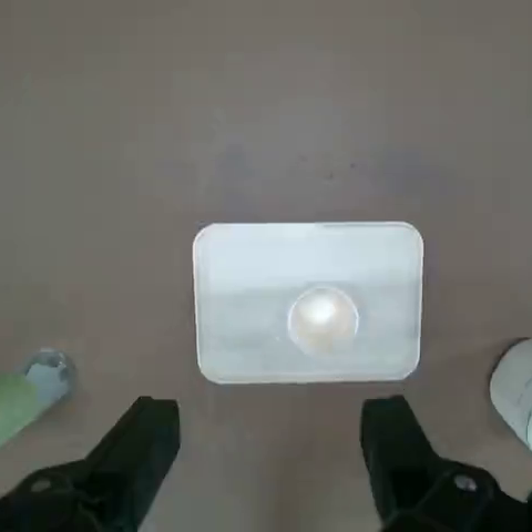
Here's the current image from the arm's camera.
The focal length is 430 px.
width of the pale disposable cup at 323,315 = 9 centimeters
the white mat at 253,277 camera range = 58 centimeters
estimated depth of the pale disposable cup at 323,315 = 59 centimeters
